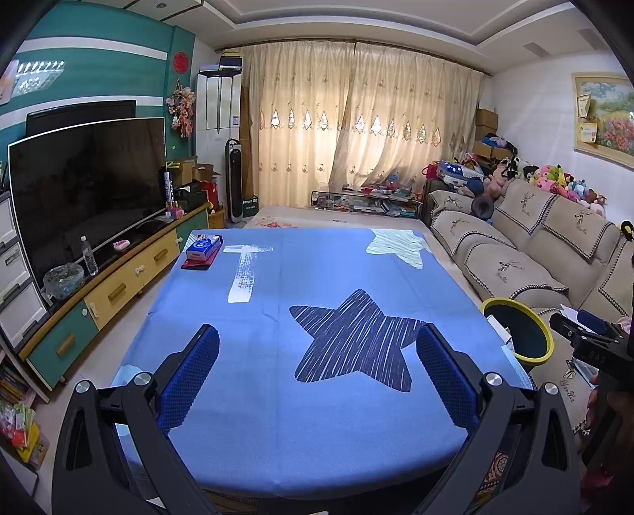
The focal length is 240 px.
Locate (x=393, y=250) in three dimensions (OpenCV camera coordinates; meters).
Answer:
(0.196, -0.027, 0.593)

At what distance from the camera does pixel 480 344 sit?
0.320 m

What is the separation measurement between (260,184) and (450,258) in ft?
7.815

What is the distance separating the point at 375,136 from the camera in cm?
261.4

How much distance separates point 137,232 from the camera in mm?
1453

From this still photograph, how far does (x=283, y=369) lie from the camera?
0.944 feet

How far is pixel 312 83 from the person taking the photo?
2.359m

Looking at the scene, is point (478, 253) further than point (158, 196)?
No

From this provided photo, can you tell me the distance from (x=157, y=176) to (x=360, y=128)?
227.6 centimetres

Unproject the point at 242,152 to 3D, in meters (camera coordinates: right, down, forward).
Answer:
(-0.856, -1.279, 2.589)

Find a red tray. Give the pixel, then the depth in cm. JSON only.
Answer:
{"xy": [197, 265], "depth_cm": 48.9}

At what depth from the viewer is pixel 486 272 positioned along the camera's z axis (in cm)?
119.5

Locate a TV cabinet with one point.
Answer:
[99,285]

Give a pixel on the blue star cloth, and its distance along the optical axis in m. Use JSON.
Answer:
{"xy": [317, 317], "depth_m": 0.377}

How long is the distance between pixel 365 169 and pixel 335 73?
128.8cm

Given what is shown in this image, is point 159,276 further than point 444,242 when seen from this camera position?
No

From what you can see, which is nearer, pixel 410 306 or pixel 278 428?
pixel 278 428

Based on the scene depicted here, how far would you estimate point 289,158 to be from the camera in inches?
111.09

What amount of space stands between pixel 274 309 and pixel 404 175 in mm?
2899

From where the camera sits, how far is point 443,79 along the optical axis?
6.739 feet
